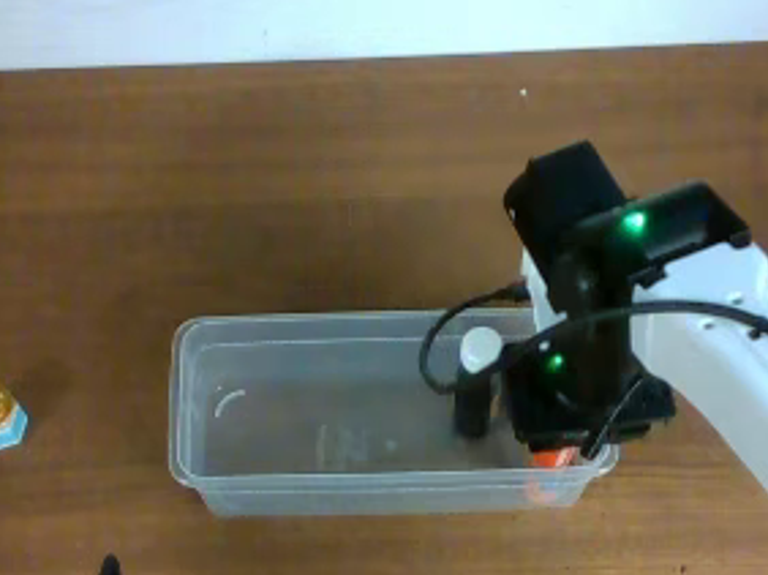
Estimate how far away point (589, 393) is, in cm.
73.0
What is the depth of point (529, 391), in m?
0.770
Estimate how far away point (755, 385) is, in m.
0.536
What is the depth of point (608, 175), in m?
0.686
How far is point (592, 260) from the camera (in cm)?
61.3
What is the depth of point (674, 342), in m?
0.582
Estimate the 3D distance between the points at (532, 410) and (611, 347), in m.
0.101
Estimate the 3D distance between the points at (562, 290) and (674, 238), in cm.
6.6
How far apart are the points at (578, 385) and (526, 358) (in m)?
0.059
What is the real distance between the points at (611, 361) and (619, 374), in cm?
1.6
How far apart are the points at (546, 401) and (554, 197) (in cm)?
14.0
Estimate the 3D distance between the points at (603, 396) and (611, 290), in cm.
12.6
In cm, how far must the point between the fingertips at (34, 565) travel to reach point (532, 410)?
32.1
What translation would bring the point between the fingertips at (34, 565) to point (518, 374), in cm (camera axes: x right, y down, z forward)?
29.9, -11.8, 0.9
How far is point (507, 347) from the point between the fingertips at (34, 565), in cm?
32.3
